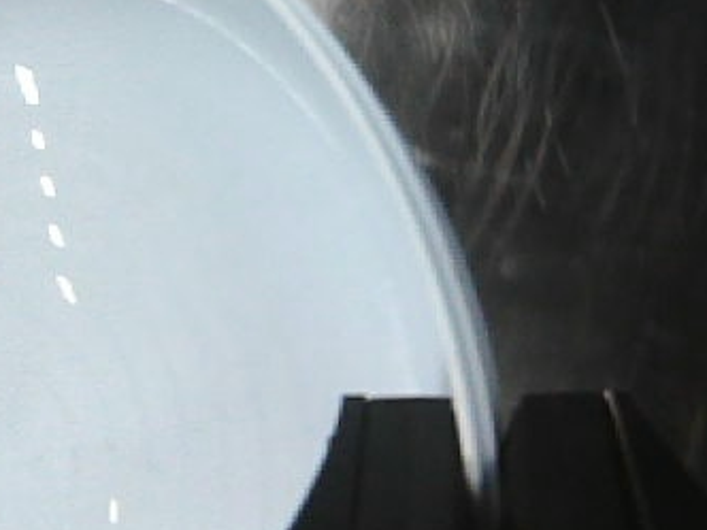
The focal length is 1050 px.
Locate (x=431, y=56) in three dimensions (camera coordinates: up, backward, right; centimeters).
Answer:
(6.2, -30.7, 2.3)

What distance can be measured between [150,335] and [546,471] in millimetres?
75

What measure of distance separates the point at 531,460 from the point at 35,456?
0.089m

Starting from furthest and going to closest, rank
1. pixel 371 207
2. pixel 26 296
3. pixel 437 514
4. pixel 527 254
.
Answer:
1. pixel 527 254
2. pixel 26 296
3. pixel 371 207
4. pixel 437 514

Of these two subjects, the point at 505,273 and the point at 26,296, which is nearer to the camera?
the point at 26,296

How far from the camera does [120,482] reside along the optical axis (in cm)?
15.7

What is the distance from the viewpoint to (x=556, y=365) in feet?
0.874

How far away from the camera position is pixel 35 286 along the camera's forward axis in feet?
0.532

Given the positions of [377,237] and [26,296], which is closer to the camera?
[377,237]

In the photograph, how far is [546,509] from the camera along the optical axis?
0.303ft

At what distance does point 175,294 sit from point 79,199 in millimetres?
20

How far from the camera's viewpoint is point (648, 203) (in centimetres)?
27.0

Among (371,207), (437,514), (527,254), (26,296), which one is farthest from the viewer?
(527,254)

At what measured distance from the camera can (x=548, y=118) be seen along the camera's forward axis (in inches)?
11.32

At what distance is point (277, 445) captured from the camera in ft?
0.484

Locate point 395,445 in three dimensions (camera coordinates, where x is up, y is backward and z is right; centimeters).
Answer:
(-1.7, -10.1, 0.4)

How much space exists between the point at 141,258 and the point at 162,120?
0.020m

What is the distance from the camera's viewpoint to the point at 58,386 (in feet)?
0.530

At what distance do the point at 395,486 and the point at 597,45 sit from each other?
8.79 inches

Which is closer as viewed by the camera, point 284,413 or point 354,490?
point 354,490

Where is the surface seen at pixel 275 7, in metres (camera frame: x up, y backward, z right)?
(0.032, -0.131, -0.010)

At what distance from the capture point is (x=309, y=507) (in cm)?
9.4

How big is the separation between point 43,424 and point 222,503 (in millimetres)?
31
